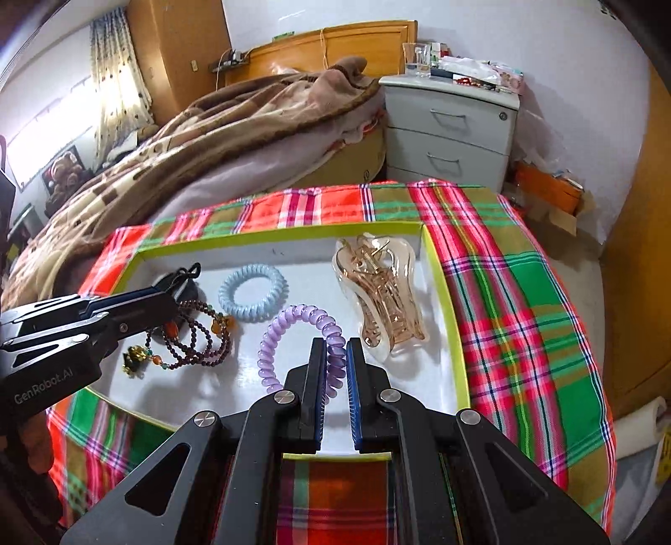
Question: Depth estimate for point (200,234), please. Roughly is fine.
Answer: Roughly 26 cm.

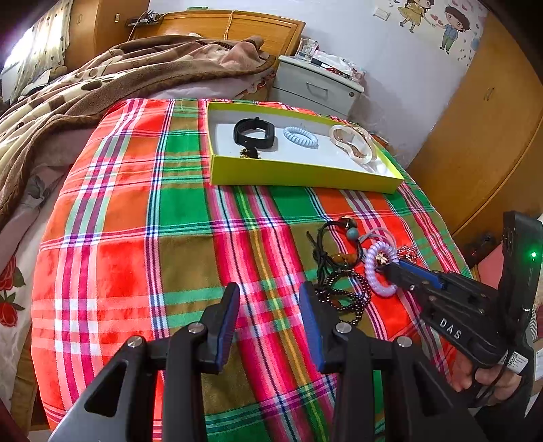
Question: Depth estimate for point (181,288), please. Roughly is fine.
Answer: Roughly 13 cm.

